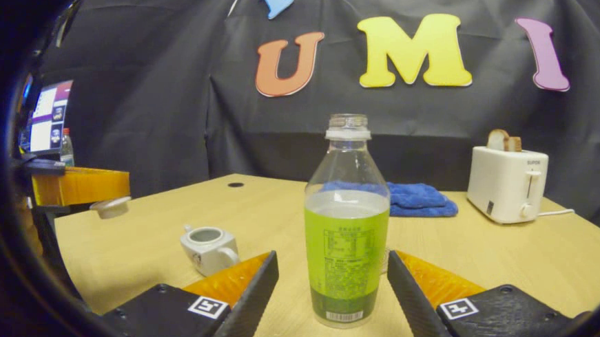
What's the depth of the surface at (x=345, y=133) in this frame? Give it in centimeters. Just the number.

13.4

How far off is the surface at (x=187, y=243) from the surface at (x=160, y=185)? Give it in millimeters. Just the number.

813

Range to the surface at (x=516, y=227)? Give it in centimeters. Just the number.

25.9

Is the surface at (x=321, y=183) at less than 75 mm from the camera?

no

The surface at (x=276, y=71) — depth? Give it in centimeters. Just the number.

83.4

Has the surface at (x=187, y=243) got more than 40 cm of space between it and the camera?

no

